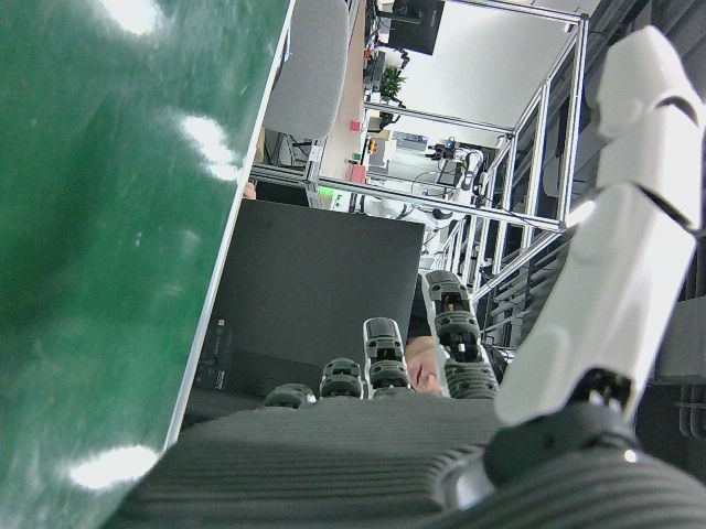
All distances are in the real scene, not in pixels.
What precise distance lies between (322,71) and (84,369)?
65.10 inches

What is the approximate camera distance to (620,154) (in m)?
0.079

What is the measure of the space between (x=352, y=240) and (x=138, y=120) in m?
0.529

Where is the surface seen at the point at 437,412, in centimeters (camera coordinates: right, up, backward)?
(1.5, -2.7, -9.5)

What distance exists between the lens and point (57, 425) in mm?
150

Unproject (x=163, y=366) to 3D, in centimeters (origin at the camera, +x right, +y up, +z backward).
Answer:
(-8.4, -4.3, -22.5)

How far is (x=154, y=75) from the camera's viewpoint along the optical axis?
0.539ft

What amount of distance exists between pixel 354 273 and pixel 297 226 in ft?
0.340

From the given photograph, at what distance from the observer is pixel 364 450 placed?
8.1 centimetres

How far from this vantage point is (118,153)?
153 millimetres

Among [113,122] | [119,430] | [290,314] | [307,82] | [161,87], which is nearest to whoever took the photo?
[113,122]

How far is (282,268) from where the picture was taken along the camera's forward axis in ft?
2.263

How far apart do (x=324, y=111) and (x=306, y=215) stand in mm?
1105

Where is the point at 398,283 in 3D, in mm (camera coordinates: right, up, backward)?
(58, -20, -670)

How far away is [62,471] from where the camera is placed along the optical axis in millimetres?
158

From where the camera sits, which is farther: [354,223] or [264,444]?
[354,223]

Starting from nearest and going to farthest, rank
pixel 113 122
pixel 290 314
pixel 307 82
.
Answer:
pixel 113 122
pixel 290 314
pixel 307 82

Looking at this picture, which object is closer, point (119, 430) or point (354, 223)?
point (119, 430)

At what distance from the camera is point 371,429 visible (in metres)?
0.089

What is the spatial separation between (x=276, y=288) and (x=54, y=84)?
575 mm

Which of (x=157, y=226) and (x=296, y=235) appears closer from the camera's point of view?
(x=157, y=226)

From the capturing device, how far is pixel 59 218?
0.130m

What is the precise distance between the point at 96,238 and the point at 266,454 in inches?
3.95
